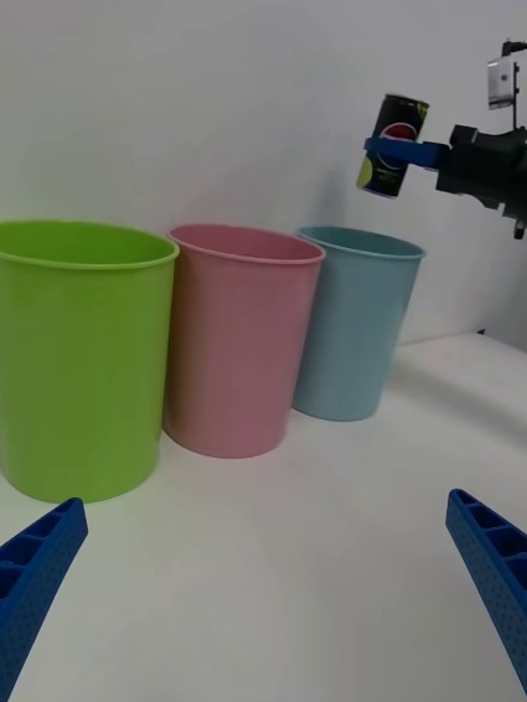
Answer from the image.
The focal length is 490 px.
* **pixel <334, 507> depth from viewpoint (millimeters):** 457
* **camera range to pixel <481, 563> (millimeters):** 120
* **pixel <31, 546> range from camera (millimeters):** 126
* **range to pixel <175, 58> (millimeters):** 505
